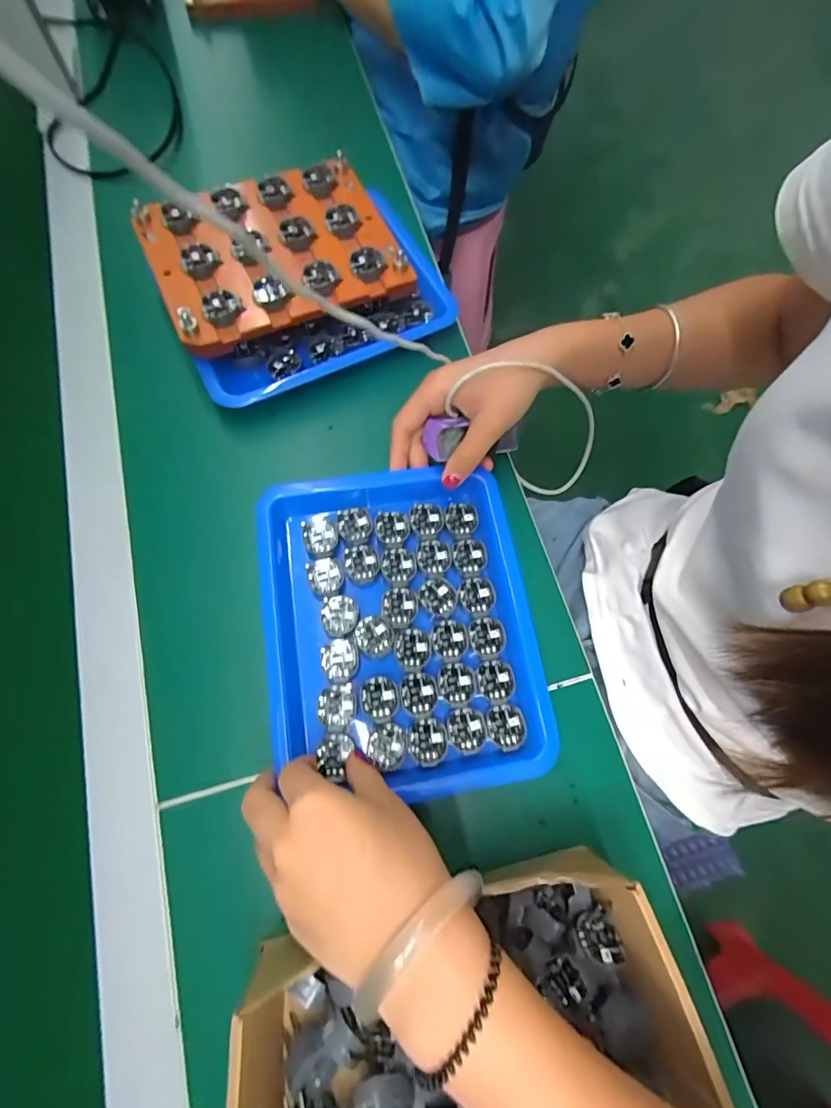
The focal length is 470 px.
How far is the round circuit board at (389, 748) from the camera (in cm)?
30.3
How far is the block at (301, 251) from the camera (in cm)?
38.5
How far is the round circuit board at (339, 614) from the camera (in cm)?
32.5
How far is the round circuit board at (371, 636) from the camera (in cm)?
32.2
